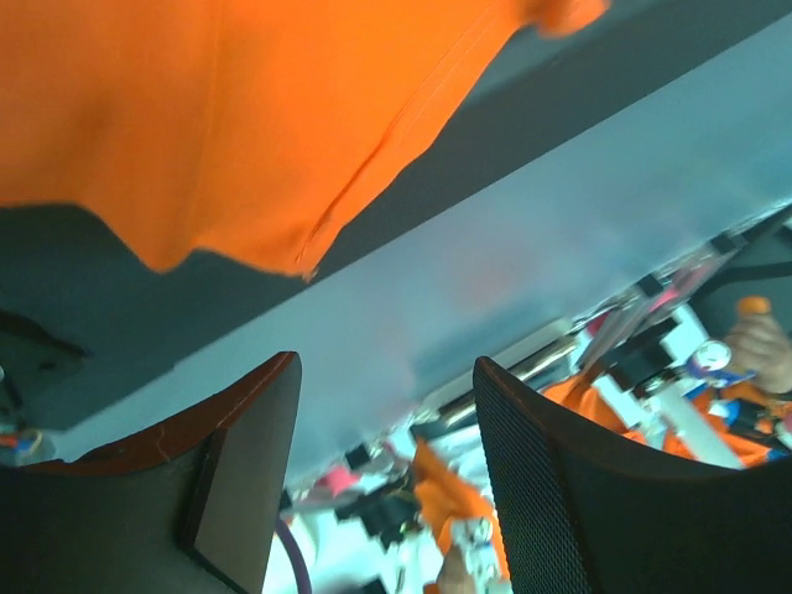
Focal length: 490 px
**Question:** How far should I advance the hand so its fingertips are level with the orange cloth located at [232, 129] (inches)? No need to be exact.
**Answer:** ~2 inches

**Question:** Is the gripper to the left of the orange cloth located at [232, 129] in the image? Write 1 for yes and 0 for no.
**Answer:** 0

